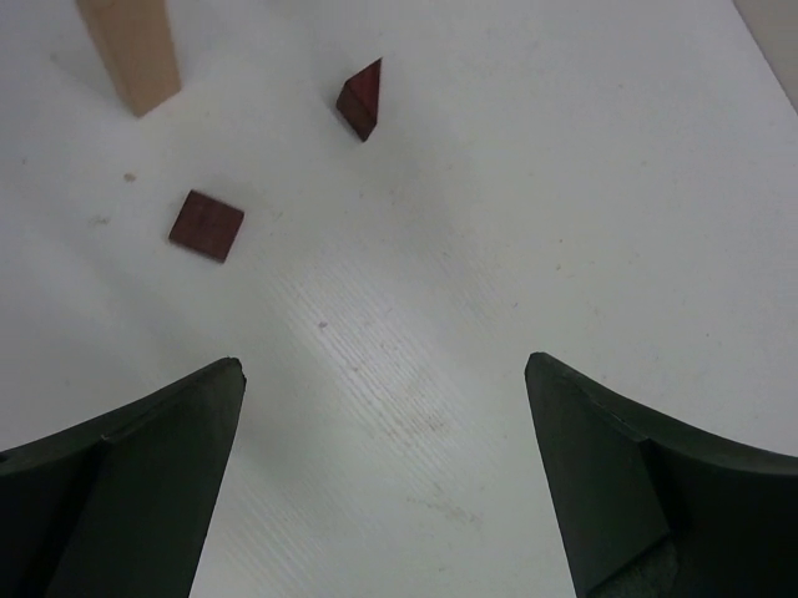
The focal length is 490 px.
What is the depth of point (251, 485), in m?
0.266
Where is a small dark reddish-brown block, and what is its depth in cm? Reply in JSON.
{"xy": [206, 227], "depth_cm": 25.7}
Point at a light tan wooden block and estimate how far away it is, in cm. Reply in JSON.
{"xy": [129, 30], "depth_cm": 20.0}
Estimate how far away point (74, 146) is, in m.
0.252
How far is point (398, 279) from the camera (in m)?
0.303
